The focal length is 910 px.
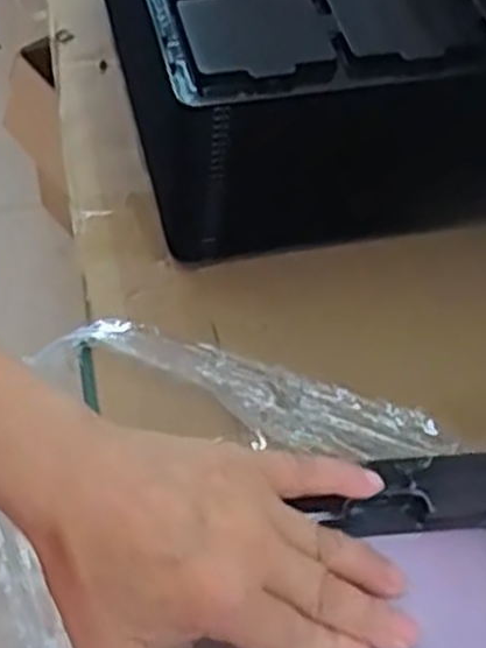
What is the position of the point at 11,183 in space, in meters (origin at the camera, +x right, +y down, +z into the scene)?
(-0.421, -0.255, 1.616)

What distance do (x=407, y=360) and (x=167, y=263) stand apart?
19.9 cm

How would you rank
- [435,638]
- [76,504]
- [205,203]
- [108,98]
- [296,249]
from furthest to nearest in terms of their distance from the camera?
[108,98] > [296,249] > [205,203] > [435,638] > [76,504]

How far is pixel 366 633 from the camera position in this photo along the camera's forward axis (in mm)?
349

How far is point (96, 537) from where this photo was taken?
12.09 inches

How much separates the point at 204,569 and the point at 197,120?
34.8 centimetres

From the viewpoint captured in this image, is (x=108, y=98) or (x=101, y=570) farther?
(x=108, y=98)

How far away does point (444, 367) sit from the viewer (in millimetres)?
698

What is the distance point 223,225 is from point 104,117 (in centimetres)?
19.3

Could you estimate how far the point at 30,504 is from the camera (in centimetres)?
30.7

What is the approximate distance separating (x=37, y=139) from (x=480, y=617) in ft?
4.13

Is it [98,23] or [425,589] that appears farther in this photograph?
[98,23]

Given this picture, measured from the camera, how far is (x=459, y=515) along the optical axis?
38.1 cm

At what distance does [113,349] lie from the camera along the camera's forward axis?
661mm

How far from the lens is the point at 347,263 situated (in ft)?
2.35

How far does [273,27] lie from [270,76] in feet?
0.14

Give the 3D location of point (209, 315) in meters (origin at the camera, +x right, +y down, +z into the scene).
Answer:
(-0.026, -0.007, 0.697)

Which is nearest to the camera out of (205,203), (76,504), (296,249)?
(76,504)

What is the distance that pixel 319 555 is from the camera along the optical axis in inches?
13.57

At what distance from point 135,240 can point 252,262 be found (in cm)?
9.4

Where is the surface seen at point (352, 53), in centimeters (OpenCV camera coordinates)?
(7.3, -18.3, 61.0)

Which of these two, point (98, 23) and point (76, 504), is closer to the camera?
point (76, 504)

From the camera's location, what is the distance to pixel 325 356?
703 millimetres
